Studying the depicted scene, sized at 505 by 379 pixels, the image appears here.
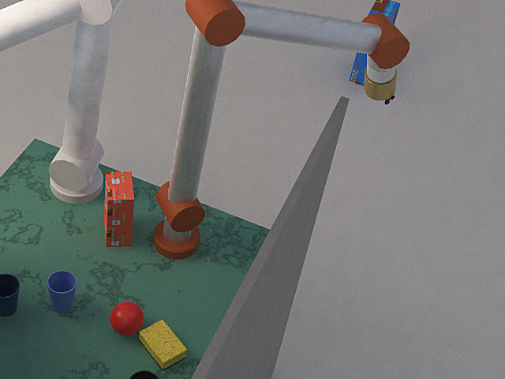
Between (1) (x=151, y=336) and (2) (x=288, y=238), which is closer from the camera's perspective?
(2) (x=288, y=238)

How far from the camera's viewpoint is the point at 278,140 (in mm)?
3629

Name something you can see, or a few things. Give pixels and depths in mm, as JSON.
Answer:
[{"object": "sponge", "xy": [162, 345], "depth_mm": 2091}]

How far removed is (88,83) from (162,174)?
1.28 m

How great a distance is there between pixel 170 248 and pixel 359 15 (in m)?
2.37

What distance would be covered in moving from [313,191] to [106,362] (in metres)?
0.61

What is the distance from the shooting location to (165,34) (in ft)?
13.17

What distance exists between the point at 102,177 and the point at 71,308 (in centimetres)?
42.0

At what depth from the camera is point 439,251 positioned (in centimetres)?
332.6

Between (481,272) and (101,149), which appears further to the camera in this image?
(481,272)

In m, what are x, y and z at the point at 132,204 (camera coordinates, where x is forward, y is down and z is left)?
(2.218, 0.038, 0.294)

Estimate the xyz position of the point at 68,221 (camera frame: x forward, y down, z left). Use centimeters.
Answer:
(235.9, 8.3, 47.8)

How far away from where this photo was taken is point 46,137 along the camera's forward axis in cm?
345.7

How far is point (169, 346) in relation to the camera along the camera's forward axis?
82.38 inches

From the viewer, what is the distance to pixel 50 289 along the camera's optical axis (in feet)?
6.86

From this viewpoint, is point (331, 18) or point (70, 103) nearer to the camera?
point (331, 18)

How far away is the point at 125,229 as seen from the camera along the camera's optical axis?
227.9cm

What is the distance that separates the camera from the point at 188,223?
7.364 ft
